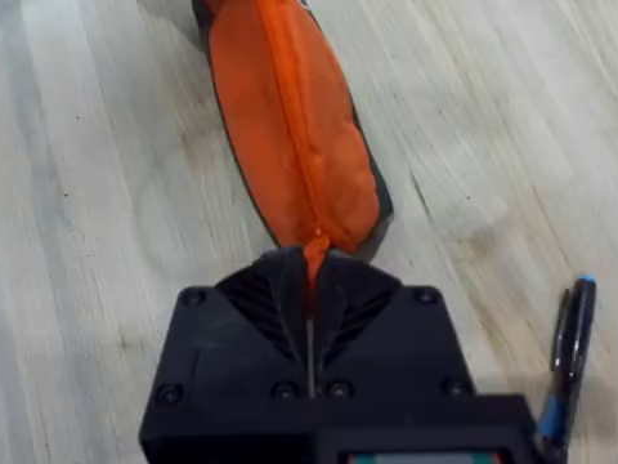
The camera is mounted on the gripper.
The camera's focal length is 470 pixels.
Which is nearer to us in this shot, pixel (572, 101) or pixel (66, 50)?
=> Pretty sure it's pixel (572, 101).
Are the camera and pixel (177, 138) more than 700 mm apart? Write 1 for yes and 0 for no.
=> 0
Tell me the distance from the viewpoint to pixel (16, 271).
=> Its depth is about 321 mm.
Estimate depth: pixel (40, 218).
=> Depth: 328 mm.
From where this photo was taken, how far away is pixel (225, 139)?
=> Approximately 324 mm.
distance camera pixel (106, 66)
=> It's about 349 mm away.
